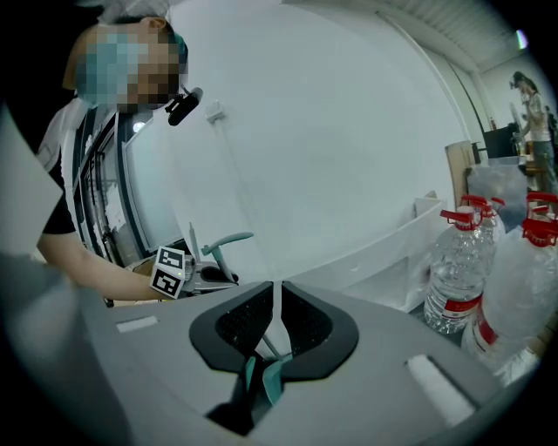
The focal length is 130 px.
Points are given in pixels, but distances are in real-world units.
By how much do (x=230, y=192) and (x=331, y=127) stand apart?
0.527 meters

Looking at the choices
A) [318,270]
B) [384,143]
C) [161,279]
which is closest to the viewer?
[161,279]

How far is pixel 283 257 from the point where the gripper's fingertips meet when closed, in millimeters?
488

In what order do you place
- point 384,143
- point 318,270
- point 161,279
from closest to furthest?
1. point 161,279
2. point 318,270
3. point 384,143

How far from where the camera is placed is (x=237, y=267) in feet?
1.950

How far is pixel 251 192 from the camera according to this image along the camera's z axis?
1.773ft

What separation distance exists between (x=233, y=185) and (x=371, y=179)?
0.620 metres

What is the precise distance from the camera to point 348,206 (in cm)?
53.7

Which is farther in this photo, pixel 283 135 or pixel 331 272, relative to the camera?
pixel 283 135

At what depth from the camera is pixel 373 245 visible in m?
0.350

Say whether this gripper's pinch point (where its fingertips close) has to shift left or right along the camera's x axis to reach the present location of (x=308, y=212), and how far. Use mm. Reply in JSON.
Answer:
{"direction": "right", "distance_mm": 130}

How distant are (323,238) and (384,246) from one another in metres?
0.256

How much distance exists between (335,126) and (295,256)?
60.8 centimetres

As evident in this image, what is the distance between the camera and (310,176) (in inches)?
20.59

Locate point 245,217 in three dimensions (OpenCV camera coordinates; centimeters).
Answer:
(-14.5, -0.8, 55.7)

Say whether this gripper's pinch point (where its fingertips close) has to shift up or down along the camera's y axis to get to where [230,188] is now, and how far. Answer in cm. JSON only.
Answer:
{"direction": "up", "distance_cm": 18.5}

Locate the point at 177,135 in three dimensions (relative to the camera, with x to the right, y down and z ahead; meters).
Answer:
(-0.516, -0.425, 0.501)

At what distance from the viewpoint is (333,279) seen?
1.226 feet

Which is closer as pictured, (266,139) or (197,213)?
(266,139)

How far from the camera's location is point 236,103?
0.475 metres

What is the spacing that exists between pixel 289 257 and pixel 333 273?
9.52 inches

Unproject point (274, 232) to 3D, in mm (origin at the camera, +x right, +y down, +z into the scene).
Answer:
(-21, 56, 563)

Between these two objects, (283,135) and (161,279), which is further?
(283,135)

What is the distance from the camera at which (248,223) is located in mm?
561

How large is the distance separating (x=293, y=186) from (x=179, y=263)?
463 millimetres

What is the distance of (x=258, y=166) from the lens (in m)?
0.523

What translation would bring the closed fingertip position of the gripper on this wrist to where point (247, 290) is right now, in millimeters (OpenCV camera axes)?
(-17, 0, -17)
